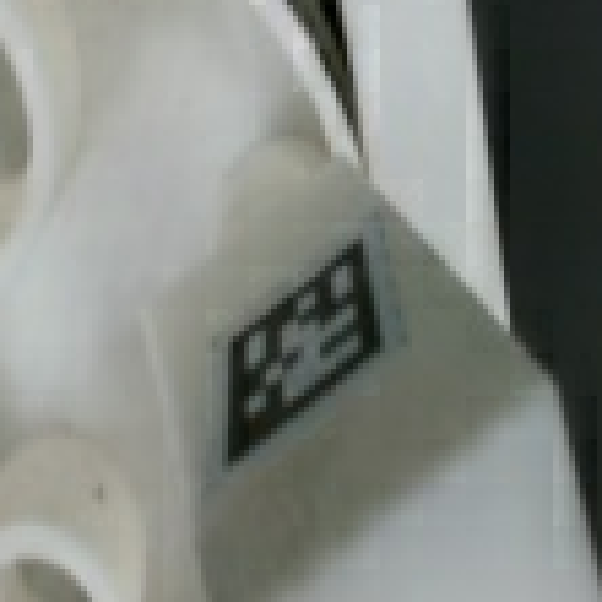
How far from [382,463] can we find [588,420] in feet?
0.38

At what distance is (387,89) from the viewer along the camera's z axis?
0.461ft

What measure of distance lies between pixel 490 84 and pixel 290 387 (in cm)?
8.4

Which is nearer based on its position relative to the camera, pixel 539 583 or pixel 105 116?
pixel 539 583

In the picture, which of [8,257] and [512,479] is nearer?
[512,479]

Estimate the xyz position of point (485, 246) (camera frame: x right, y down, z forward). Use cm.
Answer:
(3.2, -0.5, 14.6)

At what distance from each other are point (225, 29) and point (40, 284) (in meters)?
0.04

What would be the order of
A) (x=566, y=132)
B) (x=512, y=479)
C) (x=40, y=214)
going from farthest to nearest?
(x=566, y=132) > (x=40, y=214) > (x=512, y=479)

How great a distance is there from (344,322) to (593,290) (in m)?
0.09

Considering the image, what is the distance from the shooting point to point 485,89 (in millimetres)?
171

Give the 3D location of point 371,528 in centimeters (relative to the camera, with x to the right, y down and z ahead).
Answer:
(0.7, 1.2, 8.0)

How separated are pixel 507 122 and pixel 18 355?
9.9cm

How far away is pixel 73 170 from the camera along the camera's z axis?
0.17 meters

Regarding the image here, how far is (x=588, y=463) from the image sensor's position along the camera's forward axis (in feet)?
0.62

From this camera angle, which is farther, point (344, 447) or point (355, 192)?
point (355, 192)

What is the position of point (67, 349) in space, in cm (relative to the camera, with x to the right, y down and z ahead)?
(-4.4, 0.5, 17.4)

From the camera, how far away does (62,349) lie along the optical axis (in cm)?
17.4

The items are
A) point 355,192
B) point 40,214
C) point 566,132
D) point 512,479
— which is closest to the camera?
point 512,479

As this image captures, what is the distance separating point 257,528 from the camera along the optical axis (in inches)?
3.53

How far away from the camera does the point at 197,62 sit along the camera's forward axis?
0.16 meters

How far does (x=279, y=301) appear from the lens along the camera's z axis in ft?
0.39

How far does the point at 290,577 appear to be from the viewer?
8.2 cm
